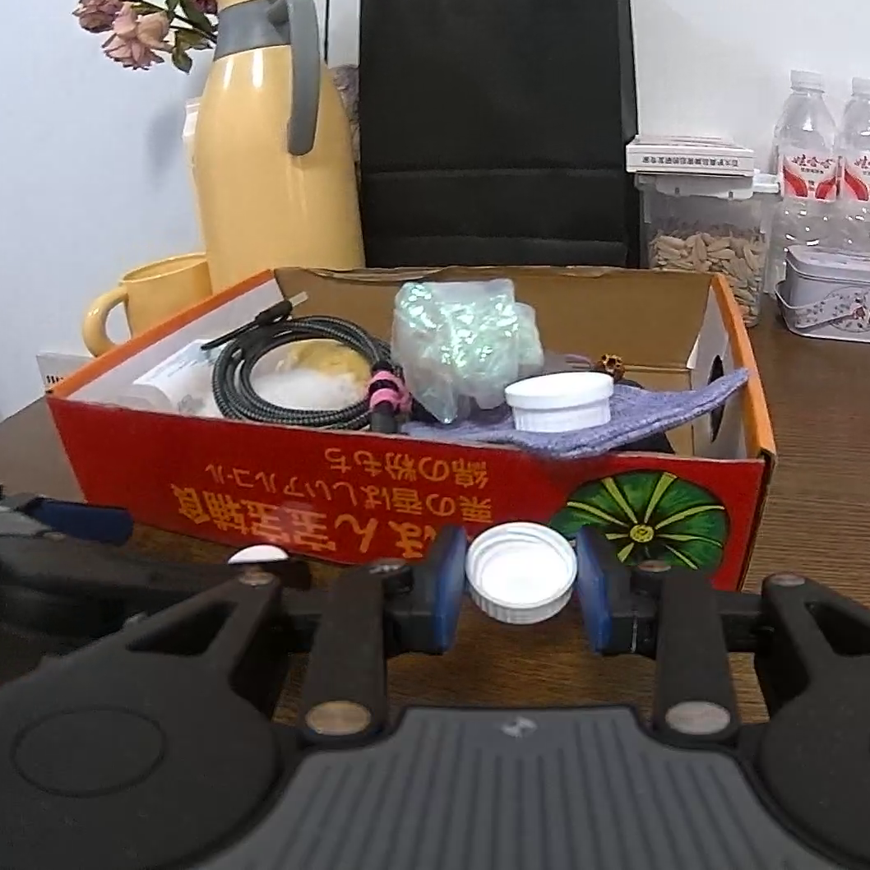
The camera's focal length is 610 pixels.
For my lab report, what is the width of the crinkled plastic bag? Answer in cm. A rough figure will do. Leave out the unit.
6
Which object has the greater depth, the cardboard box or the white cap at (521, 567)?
cardboard box
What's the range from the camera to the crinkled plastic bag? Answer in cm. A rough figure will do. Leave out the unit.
24
